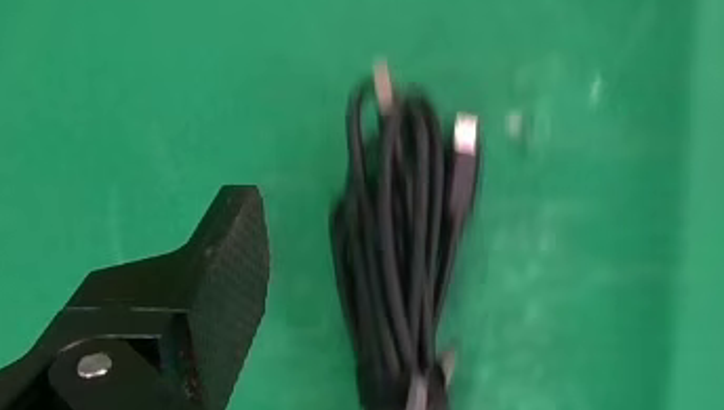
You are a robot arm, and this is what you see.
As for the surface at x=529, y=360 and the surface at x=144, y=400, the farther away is the surface at x=529, y=360.
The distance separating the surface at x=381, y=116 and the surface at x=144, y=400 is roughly nineteen centimetres.
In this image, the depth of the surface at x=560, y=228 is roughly twenty-eight centimetres.
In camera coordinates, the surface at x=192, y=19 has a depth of thirty centimetres.
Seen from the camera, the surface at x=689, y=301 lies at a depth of twenty-seven centimetres.
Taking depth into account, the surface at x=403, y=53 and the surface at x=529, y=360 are ten centimetres apart.
